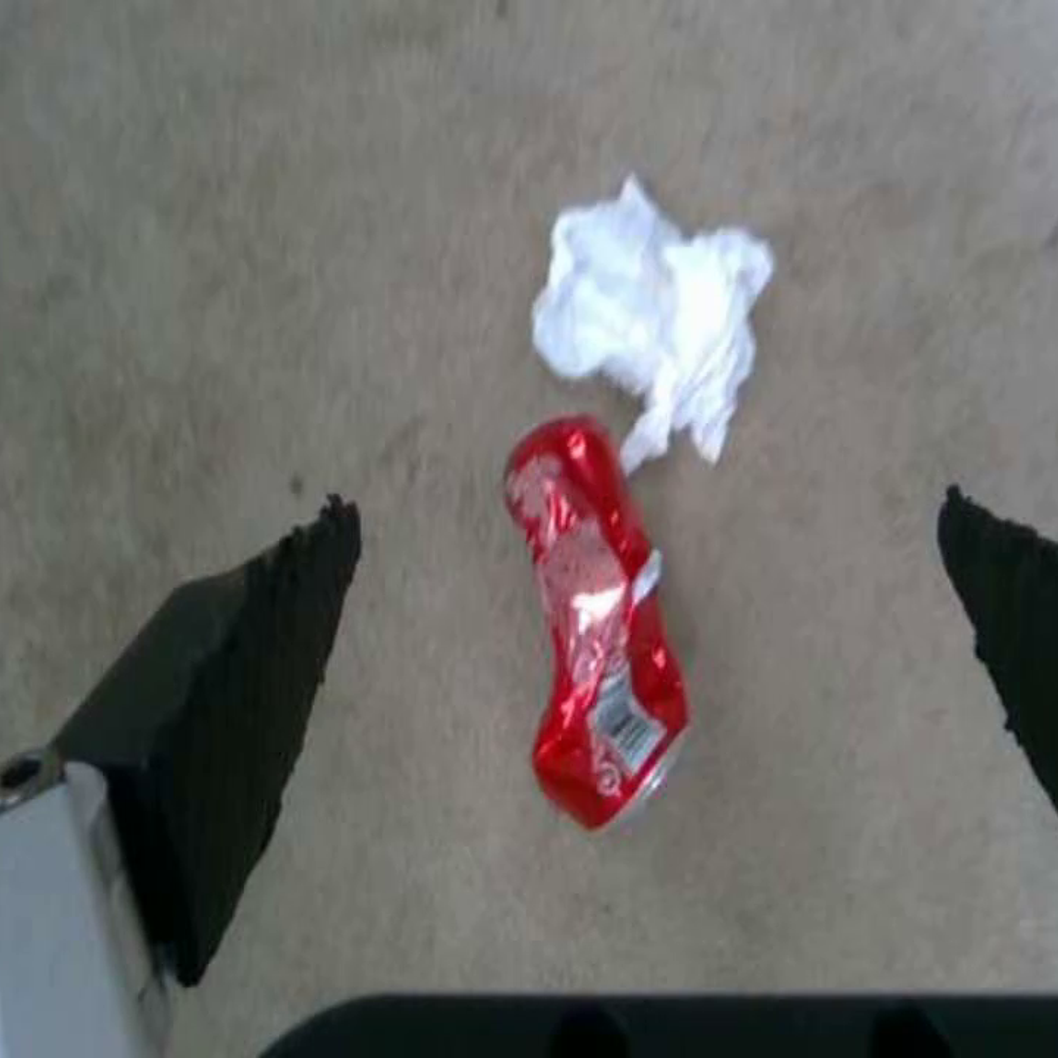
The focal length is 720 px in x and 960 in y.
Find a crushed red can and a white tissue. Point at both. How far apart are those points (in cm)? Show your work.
Crushed red can: pixel (619, 714), depth ≈ 28.4 cm
White tissue: pixel (642, 303), depth ≈ 33.4 cm
Difference in the image plane ≈ 13.5 cm
Depth difference = 33.4 - 28.4 = 5.0 cm
Straight-line distance = √(difference in the image plane² + depth difference²) = √(13.5² + 5.0²) = 14.4 cm
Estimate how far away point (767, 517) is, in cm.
34.5
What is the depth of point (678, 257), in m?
0.338
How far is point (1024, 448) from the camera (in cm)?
35.3
